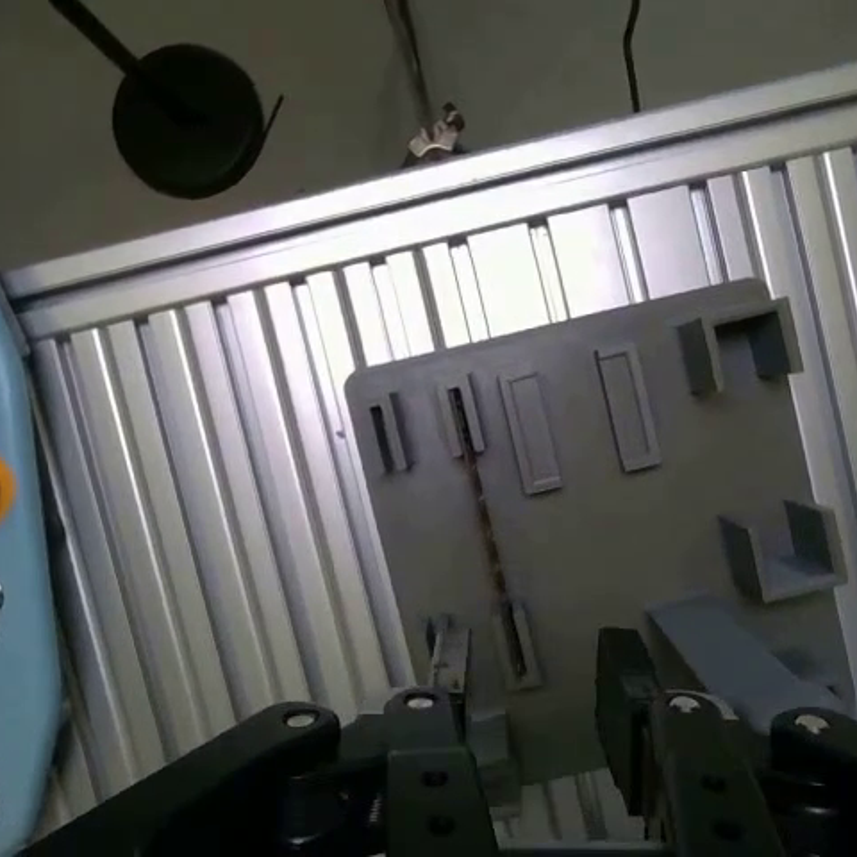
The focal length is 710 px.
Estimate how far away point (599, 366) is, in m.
0.330
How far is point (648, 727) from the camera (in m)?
0.112
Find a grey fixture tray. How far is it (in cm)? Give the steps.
Position in the image: (632, 432)
Endpoints: (396, 588), (809, 489)
Size in the image = sqrt((809 - 396)^2 + (588 - 489)^2) = 425 px
Actual size: about 20.4 cm
Distance = focal length * actual size / size in the image = 710 * 20.4 / 425 = 34.1 cm
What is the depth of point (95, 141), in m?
1.142
